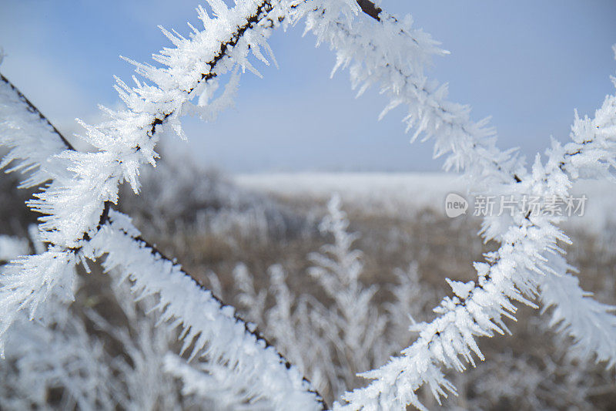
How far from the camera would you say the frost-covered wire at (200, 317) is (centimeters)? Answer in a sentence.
It's about 7.8 centimeters away.
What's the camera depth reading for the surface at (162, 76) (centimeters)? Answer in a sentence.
The camera is 5.7 centimeters from the surface at (162, 76).
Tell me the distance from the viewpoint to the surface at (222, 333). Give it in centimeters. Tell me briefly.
Depth: 7.8 centimeters.
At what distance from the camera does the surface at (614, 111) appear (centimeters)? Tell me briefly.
Approximately 7.0 centimeters.
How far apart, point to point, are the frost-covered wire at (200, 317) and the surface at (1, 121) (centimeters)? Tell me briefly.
Looks like 5.1 centimeters.
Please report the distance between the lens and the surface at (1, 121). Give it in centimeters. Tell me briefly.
About 7.4 centimeters.
